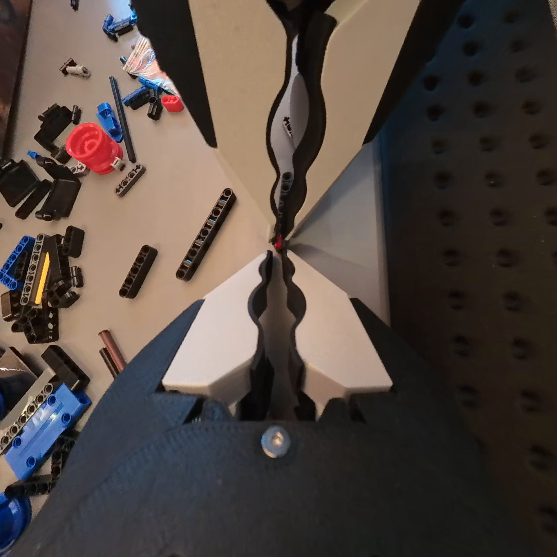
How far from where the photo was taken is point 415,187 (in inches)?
5.15

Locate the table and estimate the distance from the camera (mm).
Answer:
(168, 301), 161 mm

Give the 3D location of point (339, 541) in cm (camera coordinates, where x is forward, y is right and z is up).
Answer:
(3.7, 1.0, -4.2)

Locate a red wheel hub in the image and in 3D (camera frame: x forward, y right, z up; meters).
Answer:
(93,148), at (0.173, -0.137, 0.096)

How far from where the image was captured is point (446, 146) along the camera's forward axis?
0.131m

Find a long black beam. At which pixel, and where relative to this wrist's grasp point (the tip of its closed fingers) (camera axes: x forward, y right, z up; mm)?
[206,234], offset (12, -50, 15)

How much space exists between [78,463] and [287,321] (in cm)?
10.8

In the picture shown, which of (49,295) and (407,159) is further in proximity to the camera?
(49,295)

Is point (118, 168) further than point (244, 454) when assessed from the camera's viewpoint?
Yes

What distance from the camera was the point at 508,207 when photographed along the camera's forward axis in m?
0.119

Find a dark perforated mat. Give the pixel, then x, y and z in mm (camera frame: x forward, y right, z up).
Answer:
(482, 211), at (121, 106, 35)

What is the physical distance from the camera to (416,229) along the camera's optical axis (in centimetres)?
12.7

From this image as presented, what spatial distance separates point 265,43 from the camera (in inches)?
2.57

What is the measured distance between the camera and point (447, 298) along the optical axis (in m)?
0.116

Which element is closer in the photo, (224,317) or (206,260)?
(224,317)

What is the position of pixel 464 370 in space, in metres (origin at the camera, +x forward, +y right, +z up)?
(0.108, 0.086, -0.043)

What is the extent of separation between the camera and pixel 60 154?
0.195 meters

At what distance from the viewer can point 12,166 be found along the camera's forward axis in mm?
204

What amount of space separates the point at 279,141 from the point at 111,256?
0.152 m

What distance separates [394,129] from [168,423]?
18.1 centimetres

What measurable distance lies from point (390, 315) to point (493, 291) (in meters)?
0.047
